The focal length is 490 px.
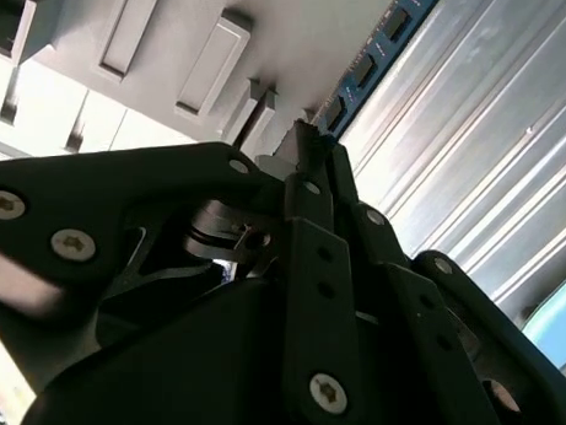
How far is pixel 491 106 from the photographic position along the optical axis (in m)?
0.283

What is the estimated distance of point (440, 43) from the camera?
26.0cm

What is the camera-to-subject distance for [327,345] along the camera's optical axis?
0.076 meters

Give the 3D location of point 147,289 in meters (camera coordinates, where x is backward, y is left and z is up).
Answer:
(-0.105, 0.029, -0.016)

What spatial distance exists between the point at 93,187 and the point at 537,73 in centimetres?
26.7

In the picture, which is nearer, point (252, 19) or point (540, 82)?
point (252, 19)

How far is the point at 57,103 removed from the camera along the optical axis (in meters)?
0.277

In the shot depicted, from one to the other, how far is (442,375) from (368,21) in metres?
0.210

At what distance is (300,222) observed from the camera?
10.2 cm

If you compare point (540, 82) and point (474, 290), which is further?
point (540, 82)

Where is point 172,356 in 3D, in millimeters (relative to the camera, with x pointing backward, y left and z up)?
(-69, 16, -20)

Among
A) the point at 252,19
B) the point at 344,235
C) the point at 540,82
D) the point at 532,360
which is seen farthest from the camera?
the point at 540,82

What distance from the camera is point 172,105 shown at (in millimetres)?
271

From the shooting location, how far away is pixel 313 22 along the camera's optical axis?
0.810 feet

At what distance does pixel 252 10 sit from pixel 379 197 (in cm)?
14.4

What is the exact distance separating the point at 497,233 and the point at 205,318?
305mm

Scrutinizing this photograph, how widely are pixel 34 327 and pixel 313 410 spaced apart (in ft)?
0.140

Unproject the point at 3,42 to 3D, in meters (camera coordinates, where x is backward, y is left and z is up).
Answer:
(-0.218, 0.129, 0.079)

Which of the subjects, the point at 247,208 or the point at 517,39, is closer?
the point at 247,208

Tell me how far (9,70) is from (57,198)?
229mm

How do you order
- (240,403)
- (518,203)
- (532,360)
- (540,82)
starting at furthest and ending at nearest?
(518,203) > (540,82) > (532,360) > (240,403)

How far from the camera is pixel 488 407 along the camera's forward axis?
0.258 feet

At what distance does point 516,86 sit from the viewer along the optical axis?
0.906 feet
